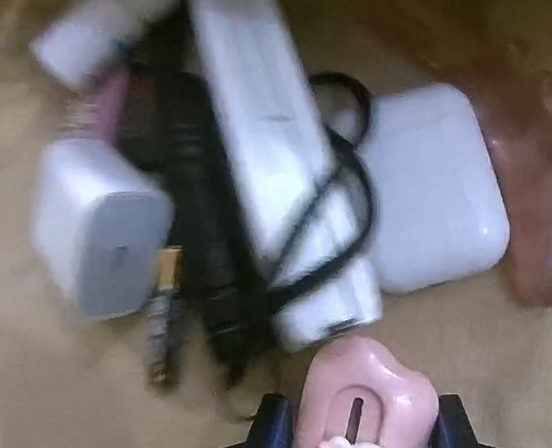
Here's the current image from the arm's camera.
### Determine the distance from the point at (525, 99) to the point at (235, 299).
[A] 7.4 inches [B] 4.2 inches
B

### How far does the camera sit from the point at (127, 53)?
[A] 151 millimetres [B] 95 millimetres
A

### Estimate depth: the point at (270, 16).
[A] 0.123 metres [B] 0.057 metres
A

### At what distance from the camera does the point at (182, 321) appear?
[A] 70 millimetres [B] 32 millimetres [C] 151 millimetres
C

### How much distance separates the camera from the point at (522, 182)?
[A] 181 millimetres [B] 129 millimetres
B

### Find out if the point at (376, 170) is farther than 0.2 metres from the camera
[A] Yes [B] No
B

